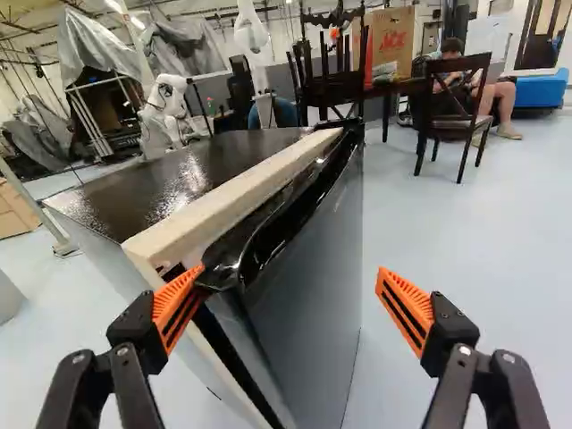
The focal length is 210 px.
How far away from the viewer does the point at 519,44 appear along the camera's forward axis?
15.963ft

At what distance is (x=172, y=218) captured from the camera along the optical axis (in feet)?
0.691

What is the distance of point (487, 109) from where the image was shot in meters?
2.285

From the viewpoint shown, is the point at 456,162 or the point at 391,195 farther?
the point at 456,162

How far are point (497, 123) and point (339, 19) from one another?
2390 mm

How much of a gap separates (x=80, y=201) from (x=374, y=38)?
8.906 feet

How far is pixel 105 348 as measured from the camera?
0.986 meters

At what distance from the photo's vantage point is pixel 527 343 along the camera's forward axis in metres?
0.737

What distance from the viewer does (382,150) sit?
2712mm

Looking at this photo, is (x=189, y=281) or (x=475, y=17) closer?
(x=189, y=281)

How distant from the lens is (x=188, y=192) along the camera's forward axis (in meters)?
0.261

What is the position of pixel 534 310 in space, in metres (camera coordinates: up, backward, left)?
(-0.353, -0.831, -0.965)

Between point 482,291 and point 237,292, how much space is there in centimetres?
119.5

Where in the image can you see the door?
[309, 308]

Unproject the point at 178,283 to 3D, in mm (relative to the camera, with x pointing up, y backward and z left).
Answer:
(-42, -148, 82)

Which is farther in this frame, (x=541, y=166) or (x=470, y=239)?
(x=541, y=166)

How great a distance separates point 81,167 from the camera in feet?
17.231

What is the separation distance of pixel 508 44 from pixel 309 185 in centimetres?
816.2
